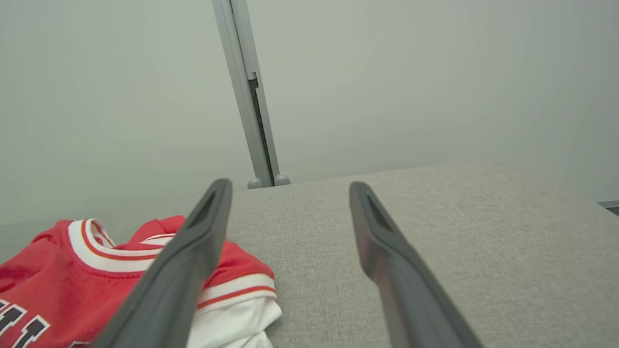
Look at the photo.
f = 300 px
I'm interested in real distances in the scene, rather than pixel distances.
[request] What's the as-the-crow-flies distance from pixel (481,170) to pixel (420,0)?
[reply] approximately 14.6 inches
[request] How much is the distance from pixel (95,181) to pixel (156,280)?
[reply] approximately 34.1 inches
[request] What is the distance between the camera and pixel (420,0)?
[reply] approximately 23.1 inches
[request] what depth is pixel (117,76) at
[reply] approximately 25.2 inches
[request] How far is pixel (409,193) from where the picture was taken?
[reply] approximately 15.1 inches
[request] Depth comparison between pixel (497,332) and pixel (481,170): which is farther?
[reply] pixel (481,170)
